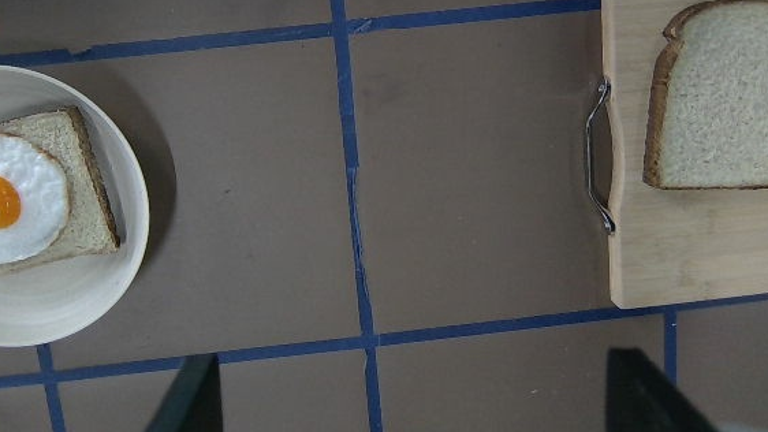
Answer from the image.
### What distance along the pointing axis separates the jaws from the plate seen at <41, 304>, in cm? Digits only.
29.2

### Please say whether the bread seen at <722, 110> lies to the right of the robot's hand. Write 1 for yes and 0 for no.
1

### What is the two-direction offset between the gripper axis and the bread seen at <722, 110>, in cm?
23.9 right, then 4.5 up

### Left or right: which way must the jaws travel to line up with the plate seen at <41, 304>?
left

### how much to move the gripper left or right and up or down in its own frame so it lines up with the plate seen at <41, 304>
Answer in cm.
24.6 left, then 9.7 down

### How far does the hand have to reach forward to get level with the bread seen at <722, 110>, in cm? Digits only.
29.2

